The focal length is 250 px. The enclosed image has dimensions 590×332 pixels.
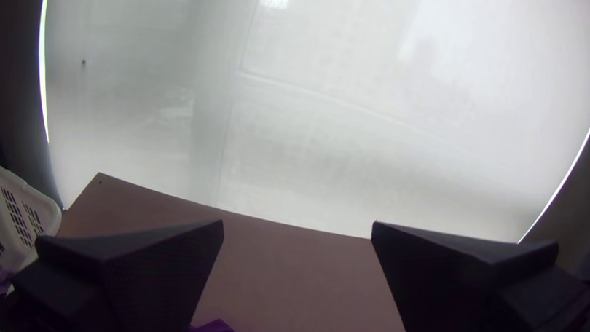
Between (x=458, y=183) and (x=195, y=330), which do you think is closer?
(x=195, y=330)

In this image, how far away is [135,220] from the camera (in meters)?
0.359

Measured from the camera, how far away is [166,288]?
0.204 feet

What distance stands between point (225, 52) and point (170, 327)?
449mm

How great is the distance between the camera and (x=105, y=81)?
42.3 centimetres

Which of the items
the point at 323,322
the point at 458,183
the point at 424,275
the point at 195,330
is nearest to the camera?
the point at 424,275

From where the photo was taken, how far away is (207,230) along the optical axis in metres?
0.092

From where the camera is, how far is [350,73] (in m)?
0.442

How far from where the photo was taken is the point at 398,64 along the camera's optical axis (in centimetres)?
42.9

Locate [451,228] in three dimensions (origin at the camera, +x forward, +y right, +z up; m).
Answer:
(0.676, 0.503, -0.201)

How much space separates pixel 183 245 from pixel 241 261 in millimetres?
326

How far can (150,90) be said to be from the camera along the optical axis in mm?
444

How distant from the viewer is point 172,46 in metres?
0.402

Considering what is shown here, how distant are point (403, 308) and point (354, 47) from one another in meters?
0.439

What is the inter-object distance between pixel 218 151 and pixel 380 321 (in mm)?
456

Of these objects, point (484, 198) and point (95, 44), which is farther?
point (484, 198)

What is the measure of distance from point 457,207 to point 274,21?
68.4 cm

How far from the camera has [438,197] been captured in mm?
605

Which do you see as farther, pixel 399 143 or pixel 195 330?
pixel 399 143

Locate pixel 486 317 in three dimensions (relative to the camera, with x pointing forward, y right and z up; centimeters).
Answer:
(3.8, 4.5, -3.6)

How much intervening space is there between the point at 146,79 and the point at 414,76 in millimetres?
547

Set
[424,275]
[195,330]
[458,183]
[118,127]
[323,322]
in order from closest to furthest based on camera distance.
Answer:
[424,275], [195,330], [323,322], [118,127], [458,183]

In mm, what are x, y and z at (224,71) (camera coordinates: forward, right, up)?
(436, -132, 177)
